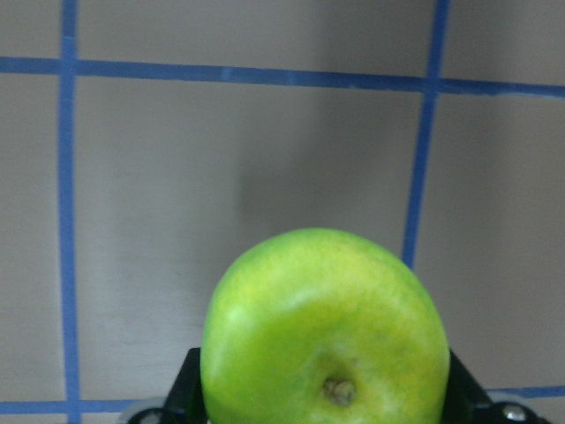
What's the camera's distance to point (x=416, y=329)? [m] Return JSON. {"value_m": 0.124}
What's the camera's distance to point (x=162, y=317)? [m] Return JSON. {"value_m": 0.293}
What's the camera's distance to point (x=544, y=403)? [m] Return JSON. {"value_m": 0.335}
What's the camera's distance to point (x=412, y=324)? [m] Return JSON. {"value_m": 0.124}
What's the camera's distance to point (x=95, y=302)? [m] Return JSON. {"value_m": 0.287}
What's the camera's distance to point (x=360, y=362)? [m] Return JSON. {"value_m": 0.122}
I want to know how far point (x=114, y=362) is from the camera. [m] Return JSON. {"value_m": 0.296}
